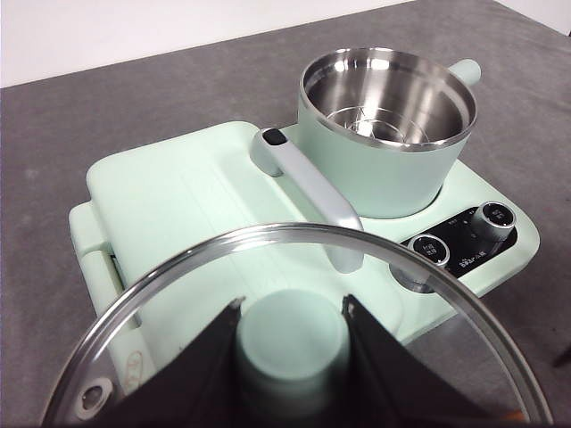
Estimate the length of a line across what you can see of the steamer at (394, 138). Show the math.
Actual size ≈ 14.3 cm
Endpoints: (299, 100), (453, 162)
Apparent size = √((453 − 299)² + (162 − 100)²) = 166 px
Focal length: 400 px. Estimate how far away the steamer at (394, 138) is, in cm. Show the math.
Distance = focal length × actual size ÷ apparent size = 400 × 14.3 ÷ 166 = 34.5 cm
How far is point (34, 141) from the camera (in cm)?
49.9
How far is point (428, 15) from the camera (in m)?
0.813
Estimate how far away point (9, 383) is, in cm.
31.0
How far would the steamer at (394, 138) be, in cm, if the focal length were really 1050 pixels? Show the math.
Distance = focal length × actual size ÷ apparent size = 1050 × 14.3 ÷ 166 = 90.5 cm
